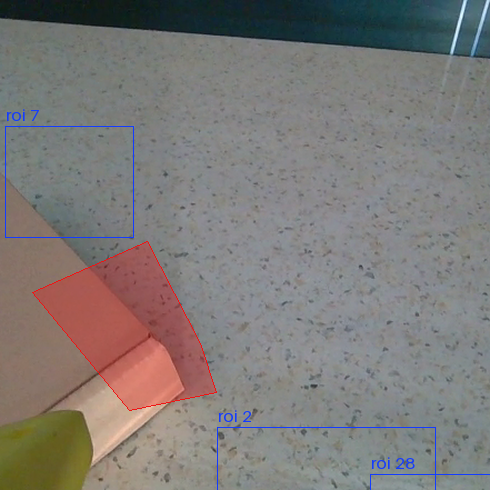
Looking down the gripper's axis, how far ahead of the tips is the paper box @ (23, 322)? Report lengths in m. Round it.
about 0.06 m

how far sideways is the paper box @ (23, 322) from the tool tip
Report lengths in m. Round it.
left 0.10 m

